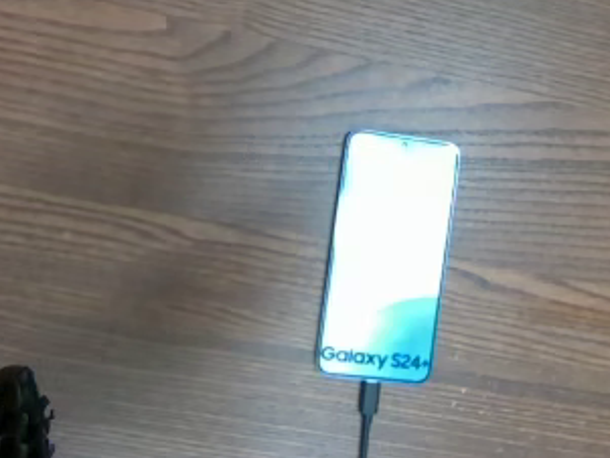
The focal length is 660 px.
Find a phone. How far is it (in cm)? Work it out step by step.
Position in the image: (390, 246)
Edges: (371, 380), (404, 137)
Span in pixels = √((404 − 371)² + (380 − 137)²) = 245 px
Physical span ≈ 15.7 cm
Depth = focal length × physical span / span in pixels = 660 × 15.7 / 245 = 42.3 cm
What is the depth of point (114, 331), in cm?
40.6
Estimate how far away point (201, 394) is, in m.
0.413
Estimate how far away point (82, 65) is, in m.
0.407
